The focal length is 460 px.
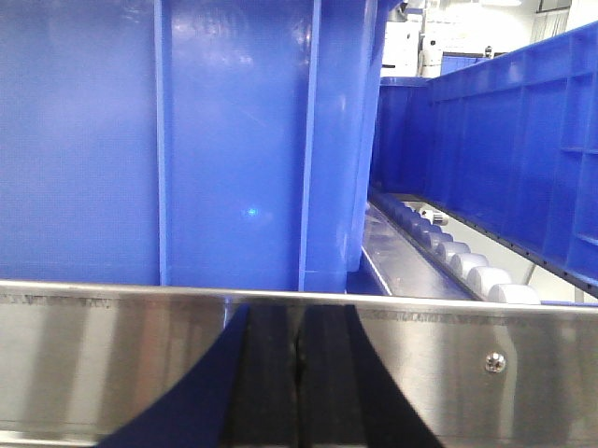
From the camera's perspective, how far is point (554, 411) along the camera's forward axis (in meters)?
0.219

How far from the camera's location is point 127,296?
0.175 metres

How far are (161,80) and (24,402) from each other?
0.153 m

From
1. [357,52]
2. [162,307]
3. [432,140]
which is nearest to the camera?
[162,307]

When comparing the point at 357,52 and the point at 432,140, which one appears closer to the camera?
the point at 357,52

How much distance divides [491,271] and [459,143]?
213mm

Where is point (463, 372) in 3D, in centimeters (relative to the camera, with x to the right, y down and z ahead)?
(7.2, 6.9, 19.1)

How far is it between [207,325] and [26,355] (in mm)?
84

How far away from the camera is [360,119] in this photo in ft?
0.692

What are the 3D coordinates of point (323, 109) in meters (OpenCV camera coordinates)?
(0.016, -0.042, 0.207)

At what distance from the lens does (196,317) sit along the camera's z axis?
193 millimetres

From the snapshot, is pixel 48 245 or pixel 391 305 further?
pixel 48 245

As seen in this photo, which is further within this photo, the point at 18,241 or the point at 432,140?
the point at 432,140

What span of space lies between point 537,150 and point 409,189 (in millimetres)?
320

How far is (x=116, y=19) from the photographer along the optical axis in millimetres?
193

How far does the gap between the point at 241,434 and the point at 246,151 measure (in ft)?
0.507

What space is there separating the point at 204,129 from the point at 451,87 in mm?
376

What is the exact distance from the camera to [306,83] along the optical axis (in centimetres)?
20.4

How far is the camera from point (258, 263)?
8.87 inches

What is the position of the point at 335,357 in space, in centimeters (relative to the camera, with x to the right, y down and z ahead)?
(0.9, 2.9, 8.7)

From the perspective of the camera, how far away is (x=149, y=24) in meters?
0.195

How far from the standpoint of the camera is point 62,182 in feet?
0.692

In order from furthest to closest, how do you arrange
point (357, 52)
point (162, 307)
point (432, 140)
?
point (432, 140) → point (357, 52) → point (162, 307)
